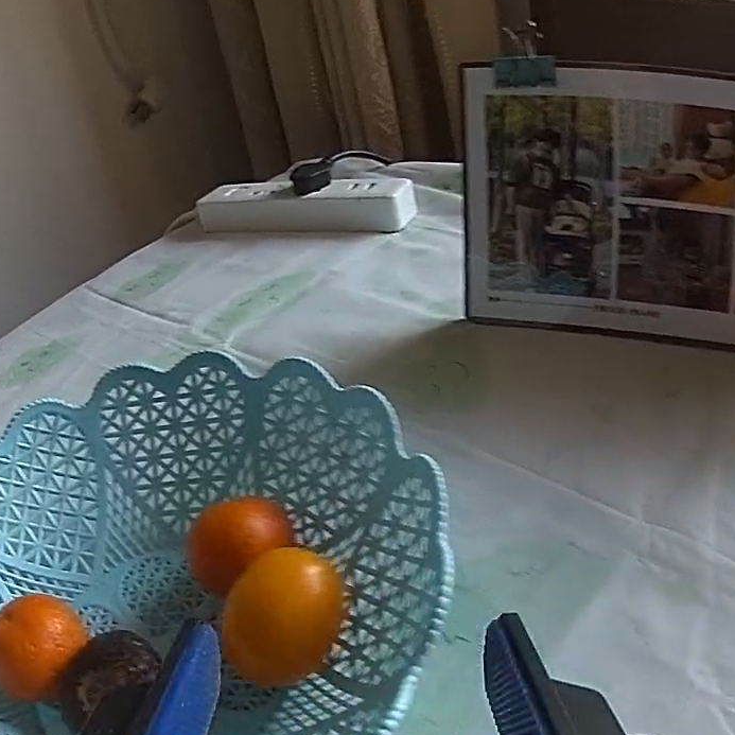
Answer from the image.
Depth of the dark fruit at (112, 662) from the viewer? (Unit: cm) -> around 18.9 centimetres
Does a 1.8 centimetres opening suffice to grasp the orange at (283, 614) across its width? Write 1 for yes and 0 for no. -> 0
